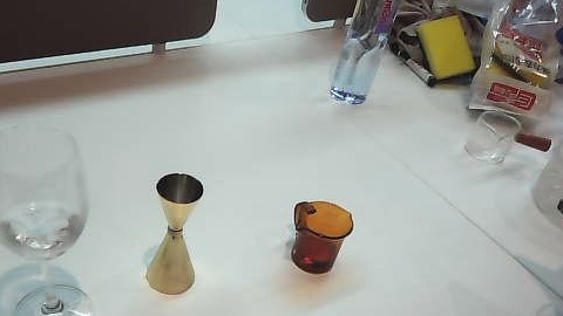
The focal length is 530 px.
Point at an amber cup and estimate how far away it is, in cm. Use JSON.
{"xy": [324, 224], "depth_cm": 58.1}
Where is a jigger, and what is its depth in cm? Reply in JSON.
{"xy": [170, 275], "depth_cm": 54.4}
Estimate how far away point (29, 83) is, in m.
0.812
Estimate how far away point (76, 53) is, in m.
0.839
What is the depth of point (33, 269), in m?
0.555
